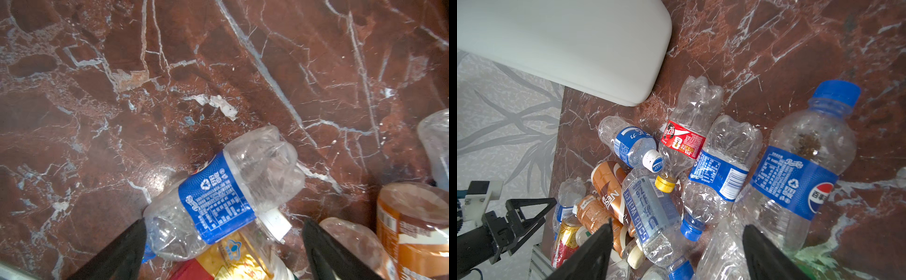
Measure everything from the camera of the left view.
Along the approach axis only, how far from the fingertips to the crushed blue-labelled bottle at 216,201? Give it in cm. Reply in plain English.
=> To be level with the crushed blue-labelled bottle at 216,201, the gripper must still advance 2.0 centimeters.
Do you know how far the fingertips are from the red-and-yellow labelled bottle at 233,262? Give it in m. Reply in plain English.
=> Straight-line range from the fingertips to the red-and-yellow labelled bottle at 233,262: 0.046 meters.
